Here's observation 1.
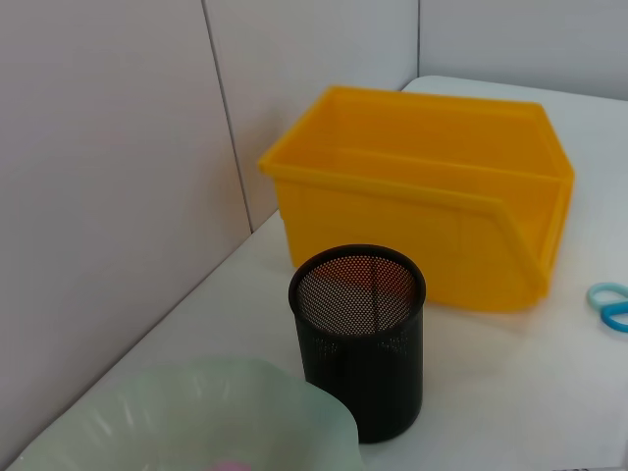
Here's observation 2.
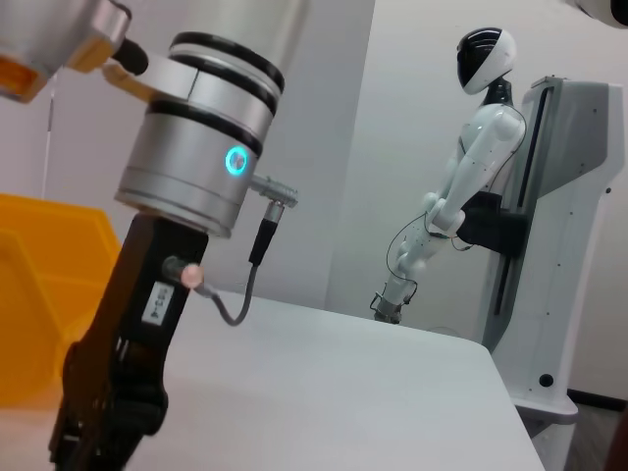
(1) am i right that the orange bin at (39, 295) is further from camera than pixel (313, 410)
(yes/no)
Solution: No.
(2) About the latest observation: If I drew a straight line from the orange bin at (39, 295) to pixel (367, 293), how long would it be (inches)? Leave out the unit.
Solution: 89.0
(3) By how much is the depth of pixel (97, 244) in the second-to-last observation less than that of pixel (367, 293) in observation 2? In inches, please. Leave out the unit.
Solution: 84.9
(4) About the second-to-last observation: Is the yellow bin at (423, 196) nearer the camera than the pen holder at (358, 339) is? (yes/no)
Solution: No.
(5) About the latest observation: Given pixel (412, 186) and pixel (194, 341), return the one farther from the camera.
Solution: pixel (412, 186)
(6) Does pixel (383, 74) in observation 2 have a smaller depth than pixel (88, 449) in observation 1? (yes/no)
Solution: No.
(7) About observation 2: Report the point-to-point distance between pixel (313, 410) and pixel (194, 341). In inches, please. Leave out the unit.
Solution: 6.3
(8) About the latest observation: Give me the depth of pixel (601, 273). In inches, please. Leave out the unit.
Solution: 105.8
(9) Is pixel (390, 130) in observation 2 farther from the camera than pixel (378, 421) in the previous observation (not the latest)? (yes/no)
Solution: Yes.
